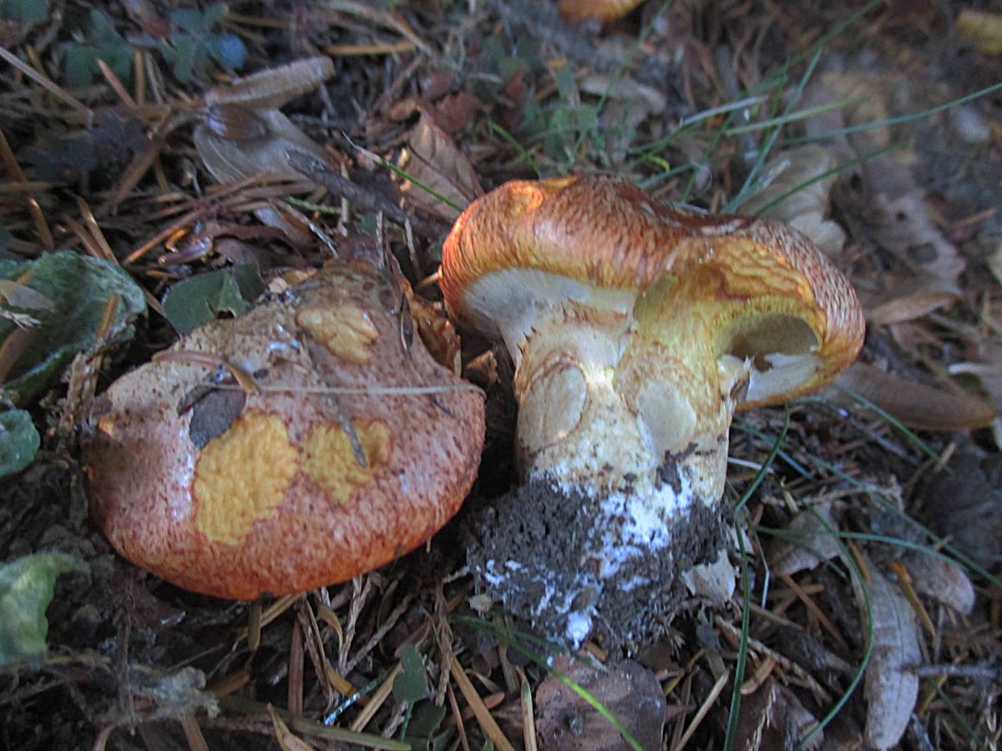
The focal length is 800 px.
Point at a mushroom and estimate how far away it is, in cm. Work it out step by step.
Location: (632, 379)
Edge pixels: (576, 639), (668, 206)
Size in pixels = √((668 - 576)² + (639 - 206)²) = 443 px
Physical size ≈ 8.2 cm
Depth = focal length · physical size / size in pixels = 800 · 8.2 / 443 = 14.8 cm
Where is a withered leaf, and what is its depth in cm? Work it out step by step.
Location: (910, 400)
Edge pixels: (836, 380), (994, 419)
Size in pixels = √((994 - 836)² + (419 - 380)²) = 163 px
Physical size ≈ 4.3 cm
Depth = focal length · physical size / size in pixels = 800 · 4.3 / 163 = 21.1 cm
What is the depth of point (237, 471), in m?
0.123
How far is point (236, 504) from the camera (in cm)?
12.2
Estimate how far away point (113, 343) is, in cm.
14.4
